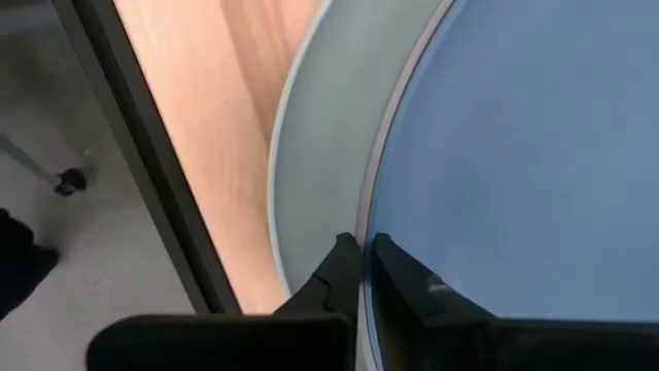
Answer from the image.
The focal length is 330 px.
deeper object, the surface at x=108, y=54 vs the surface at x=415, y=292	surface at x=108, y=54
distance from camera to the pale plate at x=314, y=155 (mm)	140
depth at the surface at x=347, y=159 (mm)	142
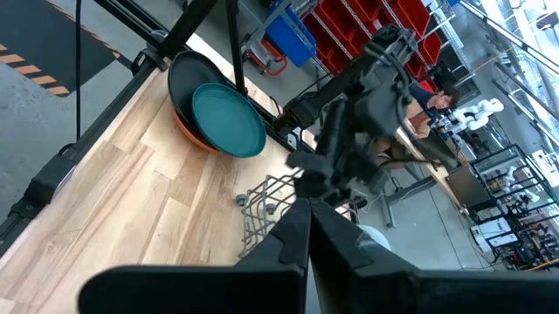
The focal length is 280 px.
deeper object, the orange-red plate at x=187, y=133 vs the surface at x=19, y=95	surface at x=19, y=95
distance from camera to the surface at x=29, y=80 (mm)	1162
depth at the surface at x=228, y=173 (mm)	623
